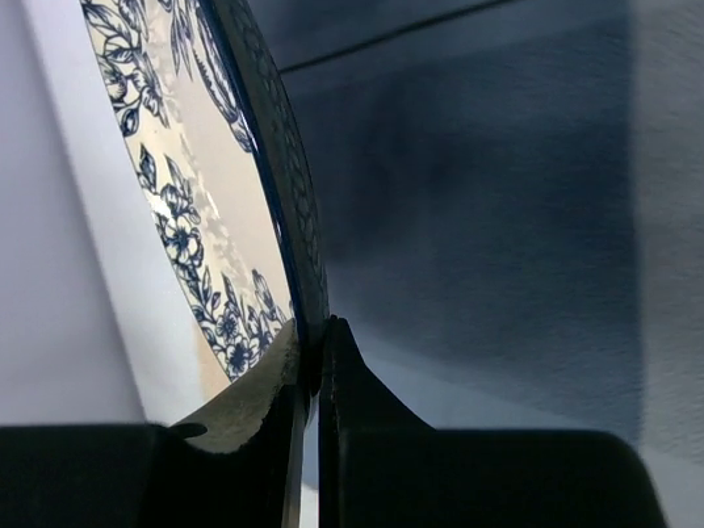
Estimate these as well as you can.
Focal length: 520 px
Please compute the straight-line distance between the spot at column 632, row 198 and the spot at column 625, row 210. I need it in centimeters. Digits only.
=> 0.4
Report the depth value at the spot at column 423, row 347. I need it in centimeters. Digits only.
=> 25.2
Between the spot at column 476, row 276 and the spot at column 625, row 210, which is at greater depth?
=> spot at column 476, row 276
Let me know the depth of the spot at column 143, row 339. I need it in centimeters. Digits only.
=> 65.4
Depth of the spot at column 283, row 435 from the viewer? I need it in centimeters. Digits only.
=> 7.1
